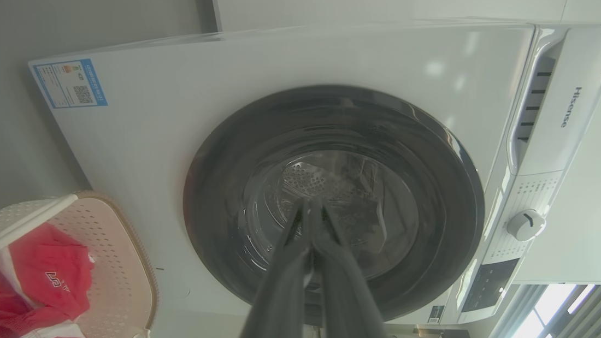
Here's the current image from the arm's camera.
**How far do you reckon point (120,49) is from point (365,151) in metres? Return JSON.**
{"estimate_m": 0.38}

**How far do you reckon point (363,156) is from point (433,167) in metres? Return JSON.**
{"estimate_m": 0.10}

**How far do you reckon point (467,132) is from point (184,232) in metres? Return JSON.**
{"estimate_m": 0.54}

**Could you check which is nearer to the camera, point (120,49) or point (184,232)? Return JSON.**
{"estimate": "point (120,49)"}

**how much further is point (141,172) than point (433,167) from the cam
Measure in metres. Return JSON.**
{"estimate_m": 0.13}

